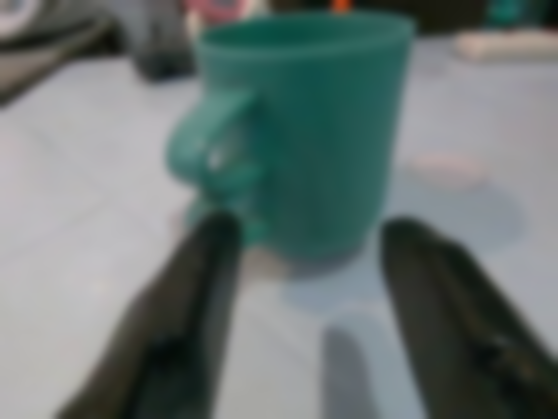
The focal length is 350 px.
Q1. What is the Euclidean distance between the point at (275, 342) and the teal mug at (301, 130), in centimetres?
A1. 8.1 centimeters

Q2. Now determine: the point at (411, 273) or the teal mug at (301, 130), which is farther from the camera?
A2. The teal mug at (301, 130)

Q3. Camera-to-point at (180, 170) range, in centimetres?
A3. 10.5 centimeters

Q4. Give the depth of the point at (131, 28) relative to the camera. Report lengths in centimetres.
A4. 82.6 centimeters

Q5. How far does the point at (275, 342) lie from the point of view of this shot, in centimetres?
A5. 13.6 centimeters

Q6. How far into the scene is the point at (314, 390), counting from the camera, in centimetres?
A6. 12.1 centimeters

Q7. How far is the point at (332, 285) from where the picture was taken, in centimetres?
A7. 15.7 centimeters

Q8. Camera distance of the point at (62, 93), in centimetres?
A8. 39.0 centimeters

